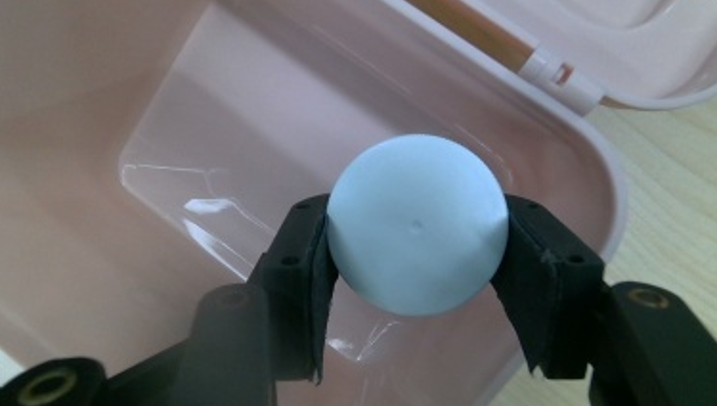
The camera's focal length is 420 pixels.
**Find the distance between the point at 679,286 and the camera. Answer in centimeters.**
Looks like 21.4 cm.

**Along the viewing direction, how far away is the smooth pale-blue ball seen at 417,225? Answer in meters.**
It's roughly 0.089 m from the lens.

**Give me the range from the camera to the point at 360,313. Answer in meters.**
Close to 0.247 m.

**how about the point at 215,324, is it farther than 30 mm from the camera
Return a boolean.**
True

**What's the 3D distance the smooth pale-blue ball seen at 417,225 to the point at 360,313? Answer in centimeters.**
Around 17.0 cm, point to point.

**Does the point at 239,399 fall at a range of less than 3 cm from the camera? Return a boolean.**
False

